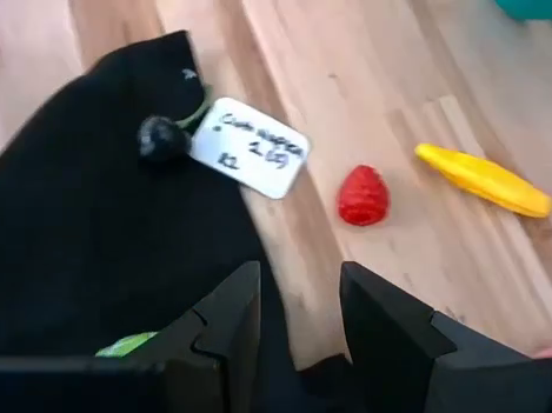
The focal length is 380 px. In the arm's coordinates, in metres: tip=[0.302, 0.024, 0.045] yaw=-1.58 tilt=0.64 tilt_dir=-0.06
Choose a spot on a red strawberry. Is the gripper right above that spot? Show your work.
Red strawberry: at (364, 195)
Going straight down, the gripper lands at: (290, 298)
Offset right in the picture ≈ 0.031 m
Offset up in the picture ≈ 0.041 m
Picture right, in the arm's axes = (cos(yaw), sin(yaw)) = (cos(-1.58), sin(-1.58)) = (-0.009, -1.000)
Picture up, in the arm's axes = (-sin(yaw), cos(yaw)) = (1.000, -0.009)
Move = offset right × picture right + offset up × picture up = 0.031 × (-0.009, -1.000) + 0.041 × (1.000, -0.009) = (0.041, -0.031) m
Goal = tip + move = (0.302, 0.024) + (0.041, -0.031) = (0.343, -0.007) m
Length of the move = √(0.041² + (-0.031)²) = 0.051 m
Lined up (within 0.02 m)? 0.051 ≥ 0.02, so no
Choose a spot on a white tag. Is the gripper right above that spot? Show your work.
White tag: at (248, 146)
Going straight down, the gripper lands at: (290, 298)
Offset right in the picture ≈ -0.019 m
Offset up in the picture ≈ 0.069 m
Picture right, in the arm's axes = (cos(yaw), sin(yaw)) = (cos(-1.58), sin(-1.58)) = (-0.009, -1.000)
Picture up, in the arm's axes = (-sin(yaw), cos(yaw)) = (1.000, -0.009)
Move = offset right × picture right + offset up × picture up = -0.019 × (-0.009, -1.000) + 0.069 × (1.000, -0.009) = (0.069, 0.018) m
Goal = tip + move = (0.302, 0.024) + (0.069, 0.018) = (0.371, 0.042) m
Length of the move = √(0.069² + 0.018²) = 0.071 m
Lined up (within 0.02 m)? 0.071 ≥ 0.02, so no
